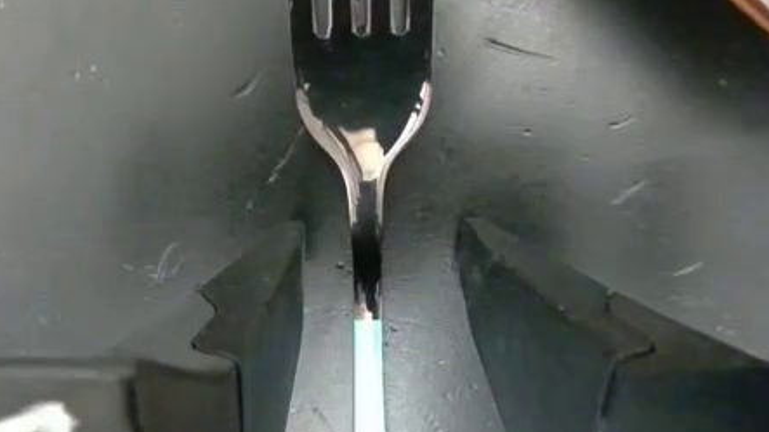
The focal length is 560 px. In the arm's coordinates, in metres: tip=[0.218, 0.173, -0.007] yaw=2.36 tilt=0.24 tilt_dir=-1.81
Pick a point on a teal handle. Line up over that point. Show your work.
Teal handle: pixel (368, 384)
Where the gripper would land: (379, 240)
Offset right in the picture: about -0.002 m
Offset up in the picture: about -0.028 m
Picture right, in the arm's axes = (cos(yaw), sin(yaw)) = (cos(2.36), sin(2.36)) = (-0.710, 0.704)
Picture up, in the arm's axes = (-sin(yaw), cos(yaw)) = (-0.704, -0.710)
Move = offset right * picture right + offset up * picture up = -0.002 * (-0.710, 0.704) + (-0.028) * (-0.704, -0.710) = (0.021, 0.018) m
New position = tip + move = (0.218, 0.173) + (0.021, 0.018) = (0.239, 0.191) m
Length of the move = sqrt(0.021^2 + 0.018^2) = 0.028 m
Lined up before moving (within 0.02 m)? 0.028 >= 0.02, so no
